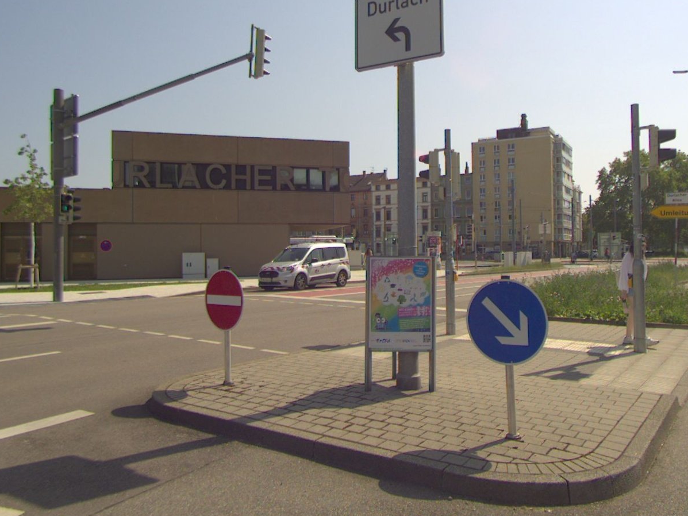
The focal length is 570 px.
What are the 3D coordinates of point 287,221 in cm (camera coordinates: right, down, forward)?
(-318, -200, 3223)

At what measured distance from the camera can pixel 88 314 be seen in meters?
12.3

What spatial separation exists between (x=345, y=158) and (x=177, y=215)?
32.6 feet

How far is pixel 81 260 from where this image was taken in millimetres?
29654

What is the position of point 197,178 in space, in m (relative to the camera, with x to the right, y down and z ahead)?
(-8.01, -4.19, 31.17)

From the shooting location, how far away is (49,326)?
10.5 metres

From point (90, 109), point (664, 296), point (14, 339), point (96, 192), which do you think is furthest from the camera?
point (96, 192)

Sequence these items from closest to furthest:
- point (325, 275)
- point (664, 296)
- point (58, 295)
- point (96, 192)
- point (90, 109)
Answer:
point (664, 296) < point (90, 109) < point (58, 295) < point (325, 275) < point (96, 192)

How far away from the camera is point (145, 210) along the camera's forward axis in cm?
3029

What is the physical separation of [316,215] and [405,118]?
89.5 ft

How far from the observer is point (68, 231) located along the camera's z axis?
1165 inches

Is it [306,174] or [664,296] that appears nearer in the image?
[664,296]

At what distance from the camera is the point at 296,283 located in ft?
70.2

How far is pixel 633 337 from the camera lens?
8.16 meters

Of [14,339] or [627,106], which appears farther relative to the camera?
[14,339]

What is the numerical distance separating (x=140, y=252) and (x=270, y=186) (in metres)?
7.69

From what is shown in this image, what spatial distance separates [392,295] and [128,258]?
2723 centimetres

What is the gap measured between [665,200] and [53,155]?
17.8 meters

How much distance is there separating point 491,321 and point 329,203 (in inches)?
1140

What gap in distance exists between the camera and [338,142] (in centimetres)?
3294

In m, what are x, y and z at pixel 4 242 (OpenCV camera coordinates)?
(-16.93, -0.78, 28.88)

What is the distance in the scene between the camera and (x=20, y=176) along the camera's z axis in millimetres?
22190

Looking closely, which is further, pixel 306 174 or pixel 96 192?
pixel 306 174
